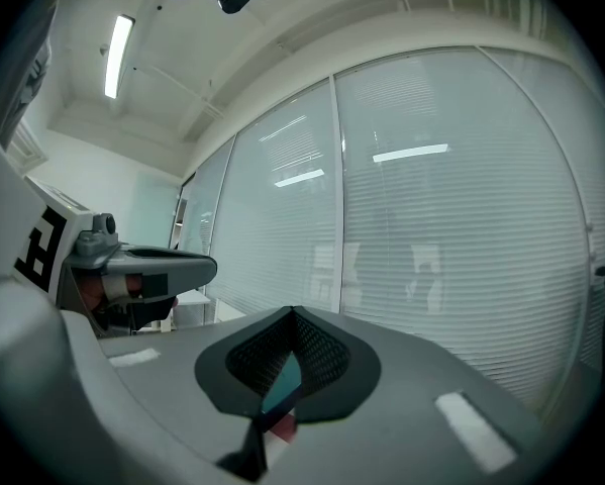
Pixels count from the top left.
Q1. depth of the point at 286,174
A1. around 77.3 cm

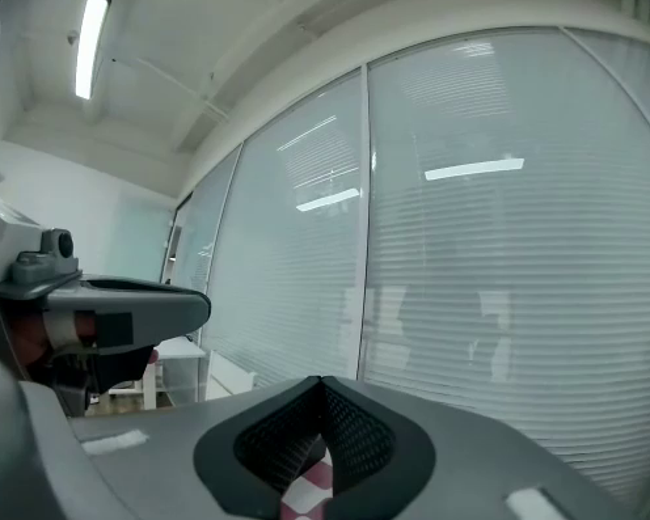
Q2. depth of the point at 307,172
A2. around 83.7 cm

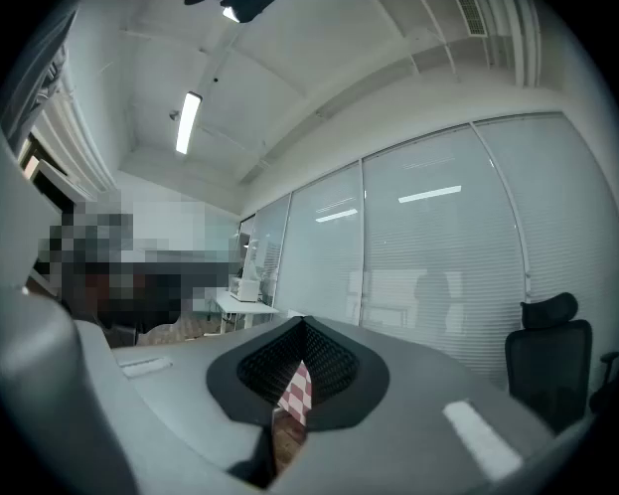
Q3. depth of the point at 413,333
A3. around 72.7 cm

